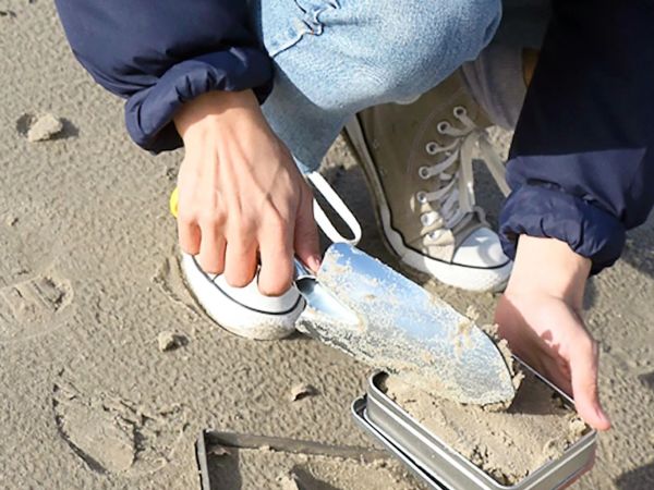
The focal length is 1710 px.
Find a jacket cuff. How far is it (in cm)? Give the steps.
Position in the image: (191, 86)
Edge pixels: (126, 129), (265, 53)
Span in the image = √((265 - 126)² + (129 - 53)²) = 158 px
True span ≈ 10.3 cm
Distance from the camera = focal length × true span / span in the image = 1710 × 10.3 / 158 = 111.5 cm
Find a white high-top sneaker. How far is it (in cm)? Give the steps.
Position in the image: (434, 184)
Edge pixels: (408, 103), (469, 289)
Span in the image = √((469 - 408)² + (289 - 103)²) = 196 px
True span ≈ 16.6 cm
Distance from the camera = focal length × true span / span in the image = 1710 × 16.6 / 196 = 144.8 cm
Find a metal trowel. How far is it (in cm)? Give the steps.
Position in the image: (392, 319)
Edge pixels: (173, 192), (507, 401)
Span in the image = √((507 - 173)² + (401 - 192)²) = 394 px
True span ≈ 26.9 cm
Distance from the camera = focal length × true span / span in the image = 1710 × 26.9 / 394 = 116.7 cm
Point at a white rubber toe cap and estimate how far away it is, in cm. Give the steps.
Position in the image: (243, 305)
Edge pixels: (184, 279), (294, 328)
Span in the image = √((294 - 184)² + (328 - 279)²) = 120 px
True span ≈ 9.5 cm
Distance from the camera = focal length × true span / span in the image = 1710 × 9.5 / 120 = 135.4 cm
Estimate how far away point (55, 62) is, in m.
1.577
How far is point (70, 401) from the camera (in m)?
1.278
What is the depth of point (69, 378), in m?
1.294
